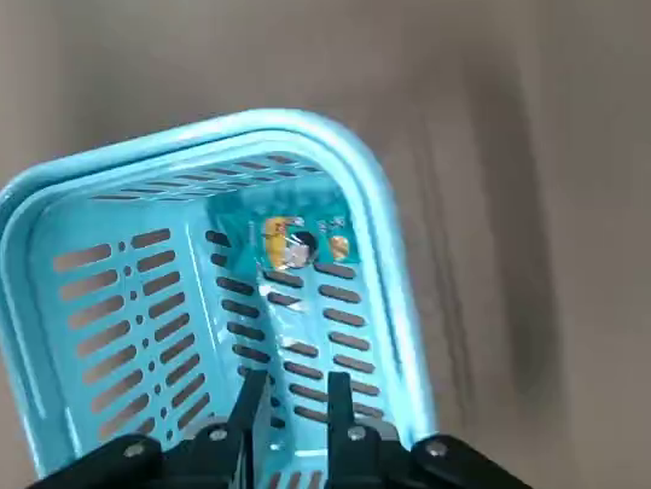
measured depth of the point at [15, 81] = 44.3 centimetres
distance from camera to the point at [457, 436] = 41.8 centimetres
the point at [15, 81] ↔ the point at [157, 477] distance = 48.2 centimetres
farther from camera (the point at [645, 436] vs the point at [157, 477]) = the point at [645, 436]
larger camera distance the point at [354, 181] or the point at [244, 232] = the point at [244, 232]
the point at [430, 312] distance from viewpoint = 40.2 centimetres
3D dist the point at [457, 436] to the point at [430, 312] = 11.7 centimetres
